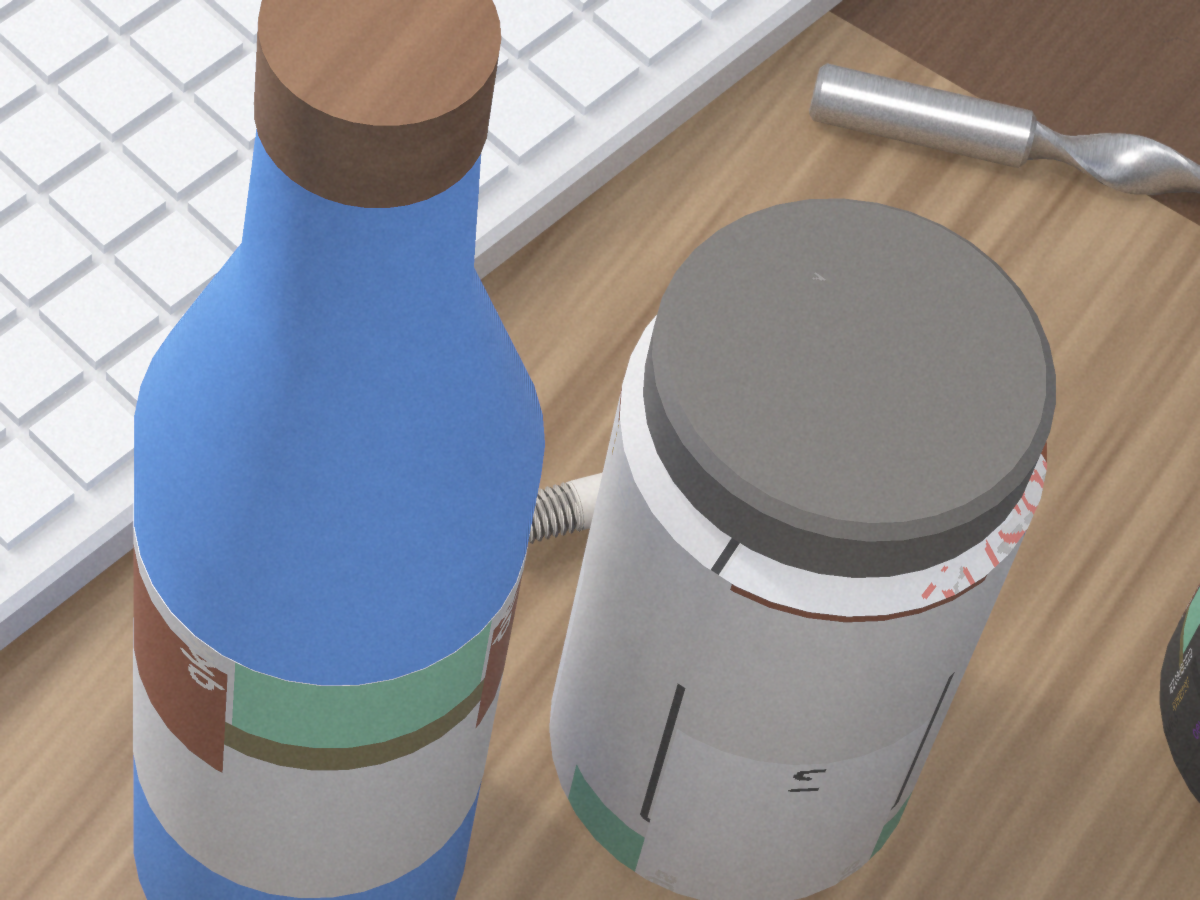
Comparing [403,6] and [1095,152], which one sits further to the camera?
[1095,152]

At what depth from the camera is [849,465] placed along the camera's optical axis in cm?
51.0

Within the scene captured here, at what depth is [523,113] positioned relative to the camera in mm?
685

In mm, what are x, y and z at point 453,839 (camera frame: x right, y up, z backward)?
(-25, -66, -576)

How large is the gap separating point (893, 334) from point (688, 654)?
0.06m

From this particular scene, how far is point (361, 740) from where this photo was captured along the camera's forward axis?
0.52 metres

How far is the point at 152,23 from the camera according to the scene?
686 mm

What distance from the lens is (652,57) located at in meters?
0.70

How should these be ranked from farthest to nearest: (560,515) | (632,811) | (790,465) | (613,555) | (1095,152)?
(1095,152) > (560,515) > (632,811) > (613,555) > (790,465)

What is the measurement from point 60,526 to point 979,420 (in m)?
0.19

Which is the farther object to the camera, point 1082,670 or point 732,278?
point 1082,670

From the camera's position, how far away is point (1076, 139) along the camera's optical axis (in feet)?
2.32

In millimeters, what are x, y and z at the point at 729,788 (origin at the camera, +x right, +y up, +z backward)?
(22, -57, -572)

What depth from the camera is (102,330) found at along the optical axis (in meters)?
0.65

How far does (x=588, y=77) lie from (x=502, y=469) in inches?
8.77

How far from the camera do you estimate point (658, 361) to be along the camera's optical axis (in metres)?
0.52

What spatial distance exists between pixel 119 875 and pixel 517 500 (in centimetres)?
15.3
